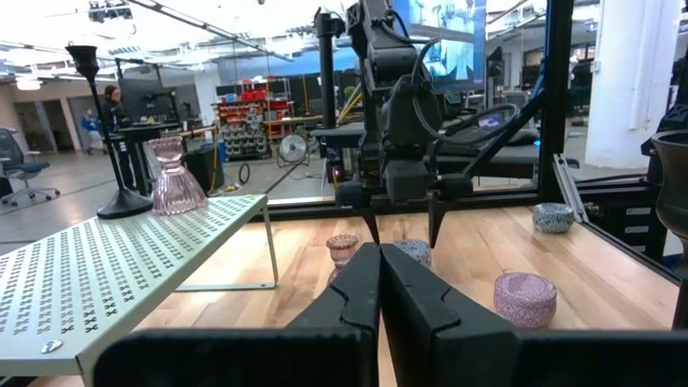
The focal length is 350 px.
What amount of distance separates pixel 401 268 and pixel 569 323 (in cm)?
40.8

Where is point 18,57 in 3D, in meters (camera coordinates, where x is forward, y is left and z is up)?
(4.119, 3.918, 1.664)

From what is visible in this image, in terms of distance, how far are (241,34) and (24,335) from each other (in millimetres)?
4797

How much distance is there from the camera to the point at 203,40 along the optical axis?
432.3 cm

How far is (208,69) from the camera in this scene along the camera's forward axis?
4.451 m

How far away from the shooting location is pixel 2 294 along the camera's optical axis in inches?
10.53

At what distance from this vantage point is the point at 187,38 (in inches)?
168.89

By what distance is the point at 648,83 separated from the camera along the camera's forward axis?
9.953ft

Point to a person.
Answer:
[111,108]

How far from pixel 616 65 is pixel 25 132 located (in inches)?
257.52

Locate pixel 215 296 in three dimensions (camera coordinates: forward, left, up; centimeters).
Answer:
(52.4, 19.9, -15.0)

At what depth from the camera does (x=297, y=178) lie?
3.661 m

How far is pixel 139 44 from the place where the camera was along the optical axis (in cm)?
425.7

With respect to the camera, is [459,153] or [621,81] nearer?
[459,153]

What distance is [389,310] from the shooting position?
87mm

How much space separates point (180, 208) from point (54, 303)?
0.711ft

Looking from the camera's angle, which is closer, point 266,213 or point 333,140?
point 266,213
